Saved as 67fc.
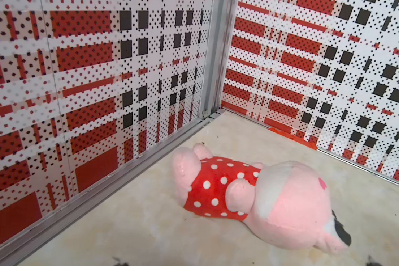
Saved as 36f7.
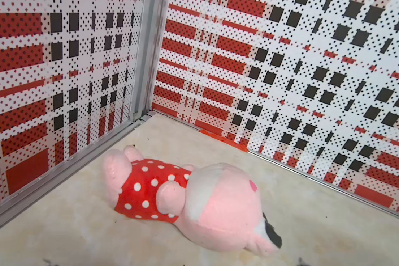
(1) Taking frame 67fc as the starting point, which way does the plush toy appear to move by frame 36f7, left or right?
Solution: Left.
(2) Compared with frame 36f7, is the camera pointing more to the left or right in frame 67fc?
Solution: Left.
